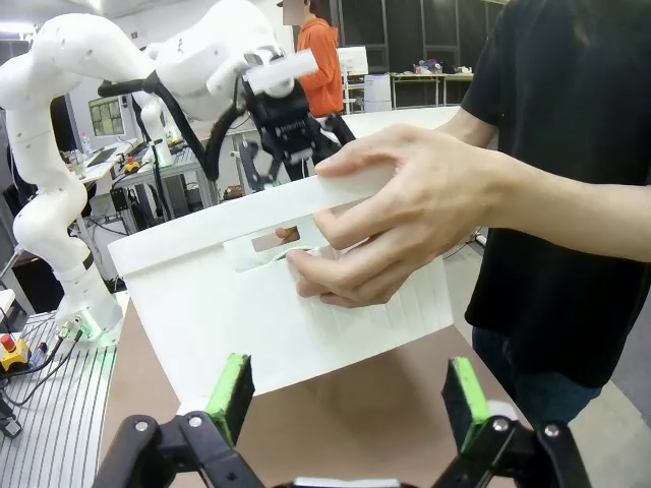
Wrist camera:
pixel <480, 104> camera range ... 53.8 cm.
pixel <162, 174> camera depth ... 210.4 cm.
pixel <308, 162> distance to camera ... 47.9 cm.
